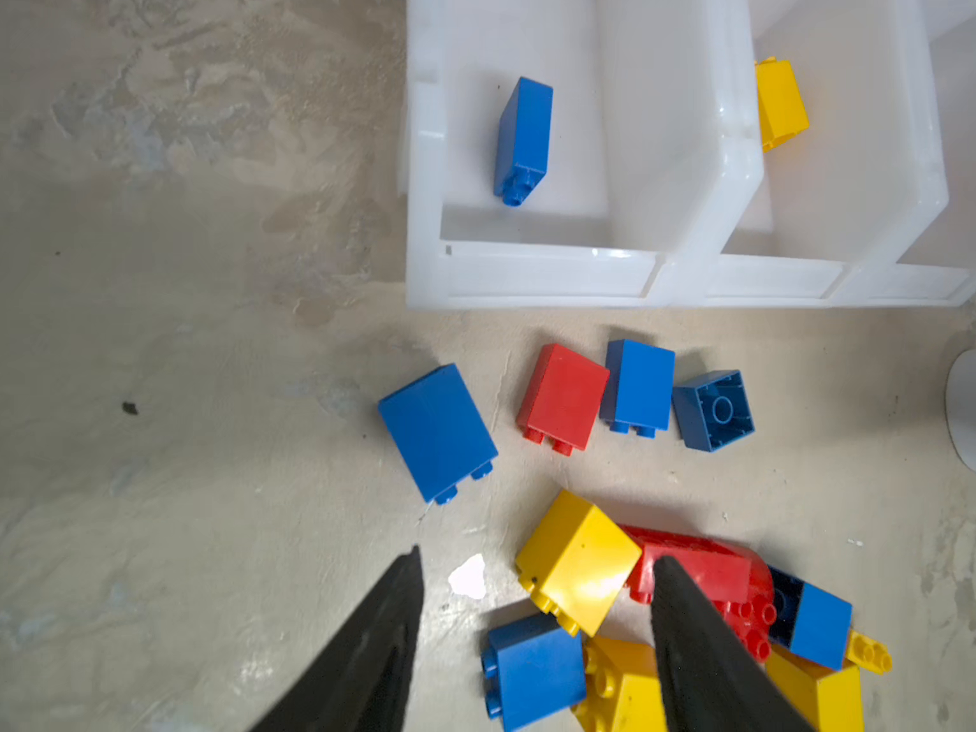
Query: Quick one: is the gripper right or left of the large blue brick at (437, 431) in the frame?
[A] right
[B] left
Result: [A]
Query: On screen, is the small blue brick at (523, 141) positioned down or up compared with the large blue brick at (437, 431)?
[A] down
[B] up
Result: [B]
Query: Destination is the large blue brick at (437, 431). Moving the yellow brick at (779, 102) there: closer to the camera or farther from the camera?
[A] closer
[B] farther
Result: [A]
Query: Toward which side of the picture must the yellow brick at (779, 102) be pushed to come into line with the gripper?
[A] right
[B] left
Result: [B]
